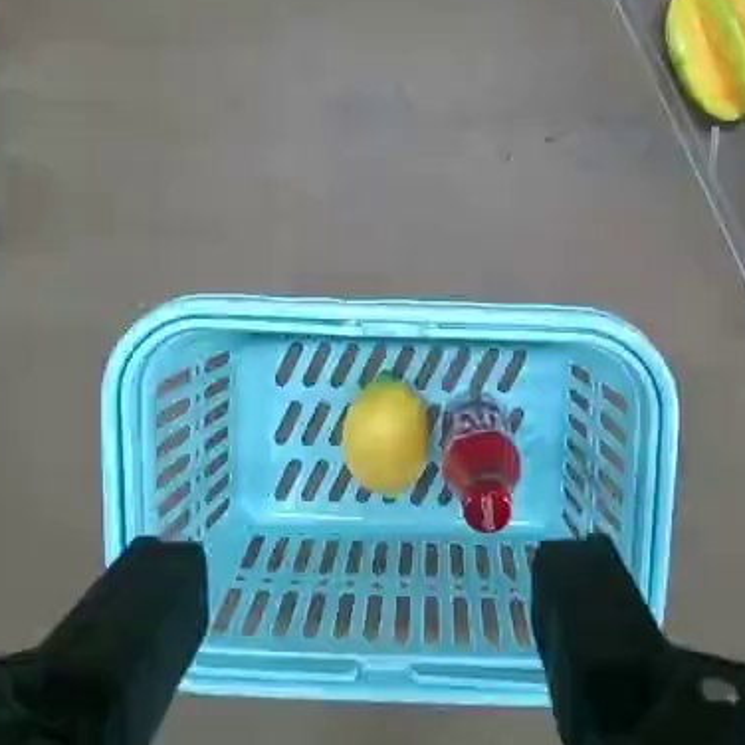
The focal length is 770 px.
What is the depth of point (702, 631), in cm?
62.9
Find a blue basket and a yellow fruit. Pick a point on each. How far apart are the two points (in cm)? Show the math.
Blue basket: pixel (349, 591), depth ≈ 52.8 cm
Yellow fruit: pixel (724, 40), depth ≈ 51.3 cm
Offset across the image ≈ 45.3 cm
Depth offset = 52.8 - 51.3 = 1.5 cm
Distance = √(offset across the image² + depth offset²) = √(45.3² + 1.5²) = 45.3 cm
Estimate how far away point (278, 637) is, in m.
0.47
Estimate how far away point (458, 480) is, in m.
0.47
